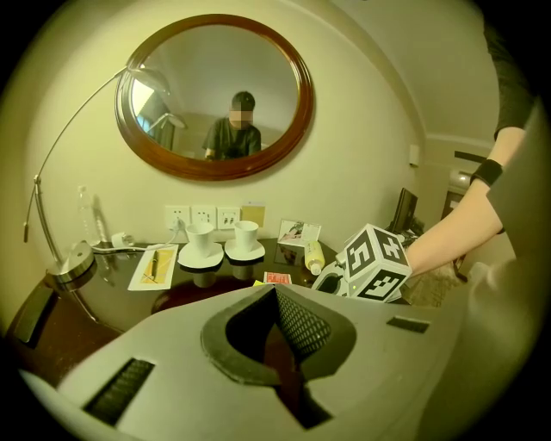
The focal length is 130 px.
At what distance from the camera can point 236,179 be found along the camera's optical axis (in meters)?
0.470

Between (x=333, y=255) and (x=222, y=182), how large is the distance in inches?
21.20

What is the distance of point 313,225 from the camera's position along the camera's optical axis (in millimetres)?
533

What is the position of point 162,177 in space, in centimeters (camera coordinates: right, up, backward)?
(-37.7, 13.6, -35.6)

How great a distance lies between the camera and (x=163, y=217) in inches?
15.43

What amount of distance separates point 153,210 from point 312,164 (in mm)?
696

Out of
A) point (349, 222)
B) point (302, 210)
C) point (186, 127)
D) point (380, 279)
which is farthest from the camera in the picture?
point (349, 222)

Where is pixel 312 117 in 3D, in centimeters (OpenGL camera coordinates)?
(18.5, 46.5, -50.8)

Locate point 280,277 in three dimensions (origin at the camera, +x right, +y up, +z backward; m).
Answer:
(0.022, -0.177, -0.355)

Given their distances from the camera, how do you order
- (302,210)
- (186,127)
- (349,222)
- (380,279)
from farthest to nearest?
(349,222) → (302,210) → (186,127) → (380,279)

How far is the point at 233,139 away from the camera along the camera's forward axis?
41.2cm

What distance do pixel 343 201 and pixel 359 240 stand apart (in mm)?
684

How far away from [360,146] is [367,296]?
35.65 inches

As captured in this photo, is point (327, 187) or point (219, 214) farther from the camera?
point (327, 187)

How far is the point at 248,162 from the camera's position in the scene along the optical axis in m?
0.448

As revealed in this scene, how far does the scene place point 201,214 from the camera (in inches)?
17.71

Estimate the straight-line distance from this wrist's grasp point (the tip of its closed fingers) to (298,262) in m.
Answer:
0.365

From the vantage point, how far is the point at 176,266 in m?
0.317

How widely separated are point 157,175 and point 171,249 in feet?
0.854

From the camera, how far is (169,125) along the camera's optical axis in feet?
1.007

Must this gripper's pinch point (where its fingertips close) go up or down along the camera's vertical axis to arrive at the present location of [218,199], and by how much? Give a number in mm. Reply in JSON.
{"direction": "up", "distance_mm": 119}

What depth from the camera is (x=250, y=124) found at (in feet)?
1.374

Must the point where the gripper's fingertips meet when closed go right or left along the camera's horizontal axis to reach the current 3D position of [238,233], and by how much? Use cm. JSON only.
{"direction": "left", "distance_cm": 12.0}

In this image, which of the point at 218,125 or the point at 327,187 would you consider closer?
the point at 218,125

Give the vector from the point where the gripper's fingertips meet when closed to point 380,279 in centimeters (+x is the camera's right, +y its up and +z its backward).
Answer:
(11.7, -2.0, -0.7)

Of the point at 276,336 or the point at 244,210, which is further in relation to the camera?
the point at 244,210

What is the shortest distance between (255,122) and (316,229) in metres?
0.492
